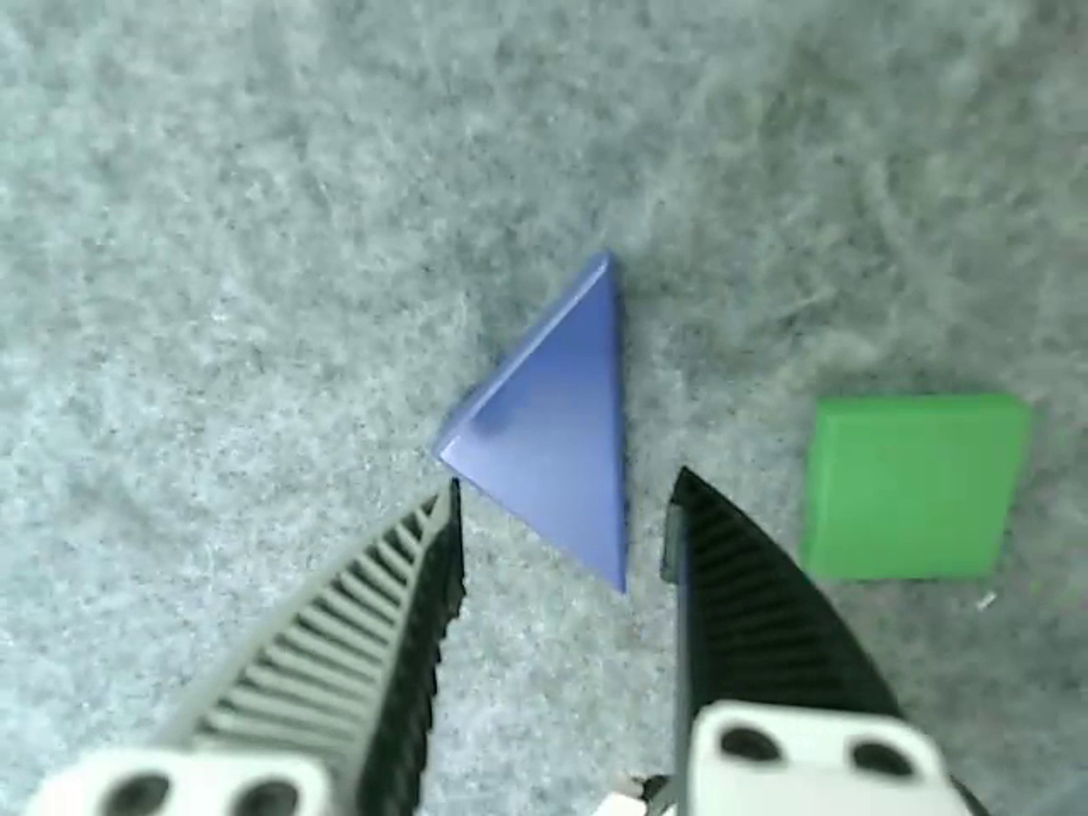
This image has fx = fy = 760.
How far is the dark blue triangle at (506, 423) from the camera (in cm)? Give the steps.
True size ~ 3.3 cm
Edge pixels: (443, 425), (622, 421)
Apparent size = sqrt((622 - 443)**2 + (425 - 421)**2) = 179 px
Distance = focal length * true size / apparent size = 760 * 3.3 / 179 = 14.0 cm
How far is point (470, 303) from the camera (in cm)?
13.5
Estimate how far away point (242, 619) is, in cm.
16.2
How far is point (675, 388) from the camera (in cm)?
14.1
